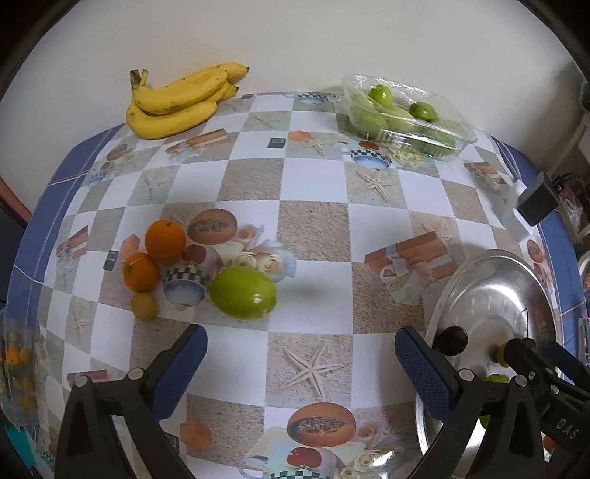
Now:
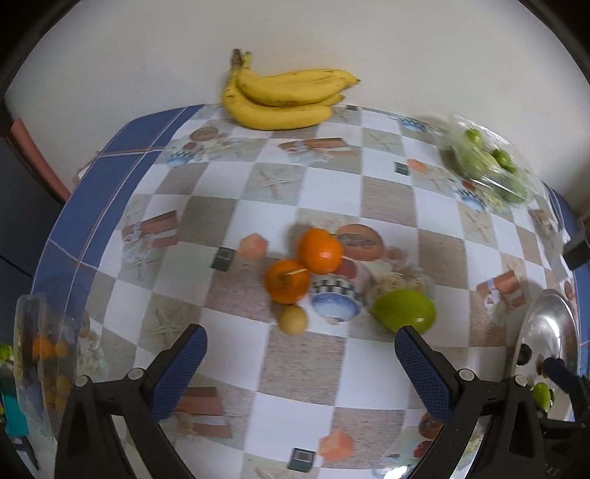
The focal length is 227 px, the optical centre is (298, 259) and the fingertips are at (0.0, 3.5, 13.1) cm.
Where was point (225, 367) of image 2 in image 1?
[109, 352]
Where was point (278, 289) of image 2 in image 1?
[127, 279]
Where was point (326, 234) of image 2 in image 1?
[165, 224]
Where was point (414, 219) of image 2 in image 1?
[277, 191]
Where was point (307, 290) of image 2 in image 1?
[159, 279]
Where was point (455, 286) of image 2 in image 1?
[329, 259]
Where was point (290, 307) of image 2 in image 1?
[139, 294]
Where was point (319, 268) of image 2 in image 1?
[159, 257]
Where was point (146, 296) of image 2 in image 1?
[68, 299]
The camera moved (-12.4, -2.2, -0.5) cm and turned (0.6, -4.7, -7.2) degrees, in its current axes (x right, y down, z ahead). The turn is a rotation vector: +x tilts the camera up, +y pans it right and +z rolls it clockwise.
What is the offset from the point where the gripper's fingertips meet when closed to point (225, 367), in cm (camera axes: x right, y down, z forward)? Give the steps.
Same point in image 1: (109, 352)
Lens distortion: too large to triangulate
Depth by eye ~ 17.4 cm
Right of the camera ~ -6.4 cm
Down from the camera ~ 9.4 cm
From the fingertips = (right, down, depth) - fingertips = (-6.4, 9.4, 17.4) - (0.0, 3.5, 13.1) = (-6.4, 5.9, 4.3) cm
Between the fingers? no
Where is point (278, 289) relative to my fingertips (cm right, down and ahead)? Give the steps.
Same point in image 1: (127, 279)
Lens distortion: too large to triangulate
Depth by eye ~ 17.5 cm
Right of the camera = (x - centre x) * depth / focal length = (278 - 298) * 17.5 / 227 = -1.5 cm
Down from the camera = (y - centre y) * depth / focal length = (289 - 259) * 17.5 / 227 = 2.3 cm
From the fingertips = (right, down, depth) - fingertips = (-1.5, 2.3, 17.5) - (0.0, 3.5, 13.1) = (-1.5, -1.2, 4.4) cm
Between the fingers? no
